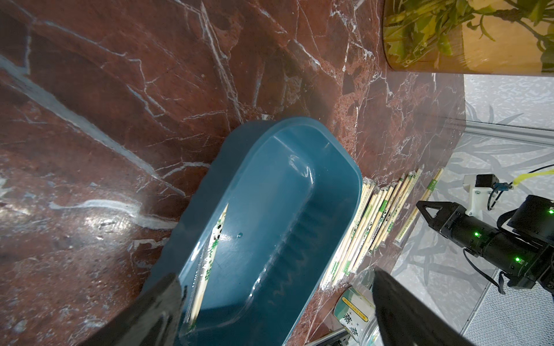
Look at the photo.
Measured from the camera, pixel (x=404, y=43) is 248 millimeters away.
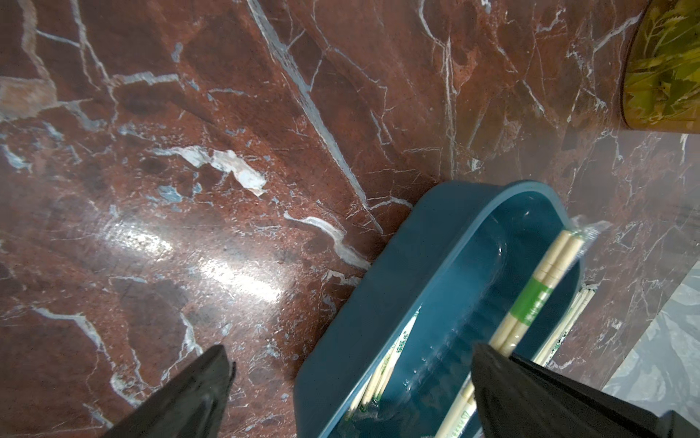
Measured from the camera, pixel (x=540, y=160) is 239 millimeters away.
